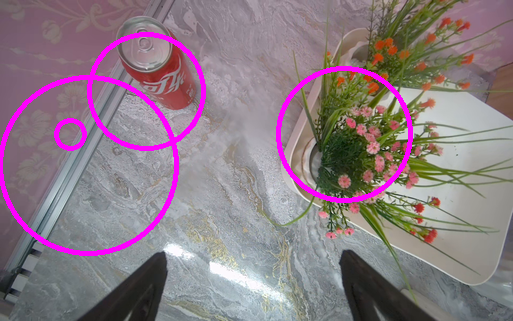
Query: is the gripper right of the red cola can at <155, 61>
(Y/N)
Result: Y
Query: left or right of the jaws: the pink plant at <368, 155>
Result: right
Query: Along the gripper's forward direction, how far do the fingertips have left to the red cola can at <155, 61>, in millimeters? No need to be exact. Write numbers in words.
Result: one hundred forty-five millimetres
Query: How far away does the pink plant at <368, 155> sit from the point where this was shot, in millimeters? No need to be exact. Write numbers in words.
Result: one hundred sixty-eight millimetres
